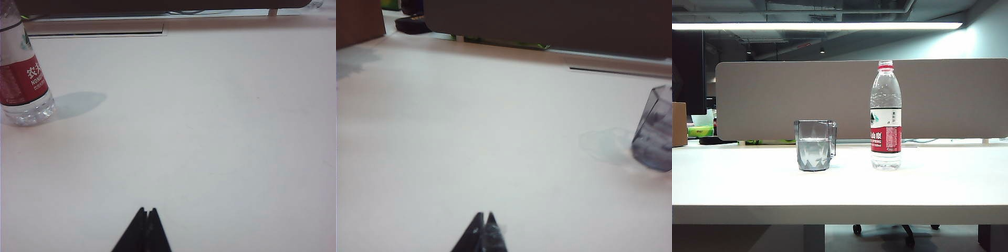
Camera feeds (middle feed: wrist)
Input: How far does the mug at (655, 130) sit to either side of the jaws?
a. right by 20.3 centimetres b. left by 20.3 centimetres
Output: a
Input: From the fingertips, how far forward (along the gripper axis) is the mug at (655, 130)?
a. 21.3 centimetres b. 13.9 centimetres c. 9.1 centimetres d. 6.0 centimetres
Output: a
